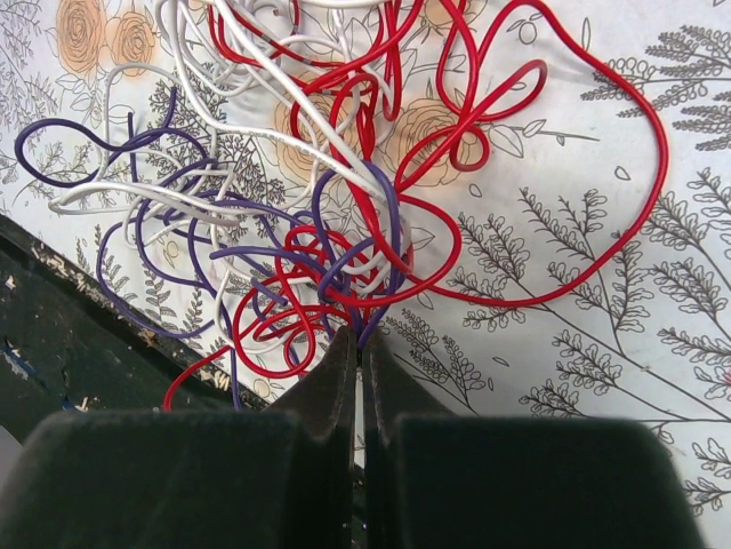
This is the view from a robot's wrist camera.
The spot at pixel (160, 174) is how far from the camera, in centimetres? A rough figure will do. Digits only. 19
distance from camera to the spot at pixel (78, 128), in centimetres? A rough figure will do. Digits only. 21
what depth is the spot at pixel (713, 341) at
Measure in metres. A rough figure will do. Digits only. 0.11
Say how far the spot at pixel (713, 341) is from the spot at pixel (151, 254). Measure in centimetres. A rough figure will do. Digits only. 21
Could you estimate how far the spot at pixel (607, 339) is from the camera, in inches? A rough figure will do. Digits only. 5
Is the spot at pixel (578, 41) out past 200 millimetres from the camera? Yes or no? No
